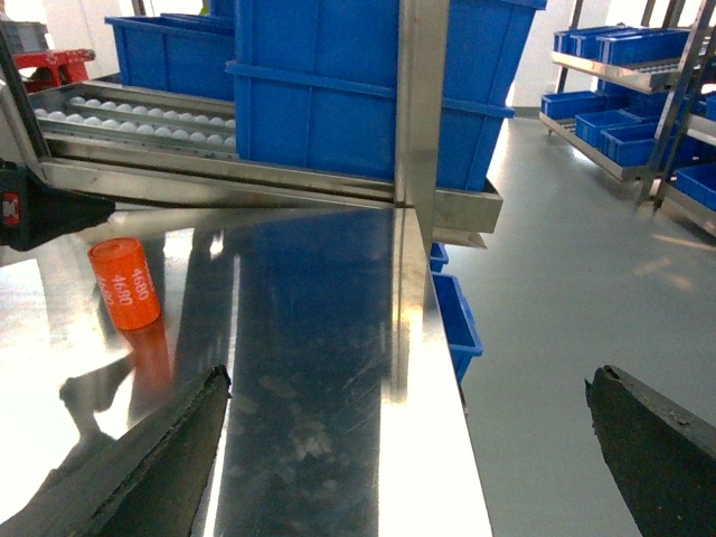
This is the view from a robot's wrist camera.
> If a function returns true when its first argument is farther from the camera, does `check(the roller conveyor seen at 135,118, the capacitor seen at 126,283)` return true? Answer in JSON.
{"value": "yes"}
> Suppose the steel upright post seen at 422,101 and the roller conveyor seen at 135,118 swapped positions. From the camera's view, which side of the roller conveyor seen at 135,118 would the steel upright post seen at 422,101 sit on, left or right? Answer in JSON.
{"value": "left"}
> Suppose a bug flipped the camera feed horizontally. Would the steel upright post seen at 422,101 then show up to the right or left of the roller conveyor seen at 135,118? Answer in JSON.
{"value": "left"}
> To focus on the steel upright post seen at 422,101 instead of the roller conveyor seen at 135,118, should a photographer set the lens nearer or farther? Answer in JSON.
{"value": "nearer"}
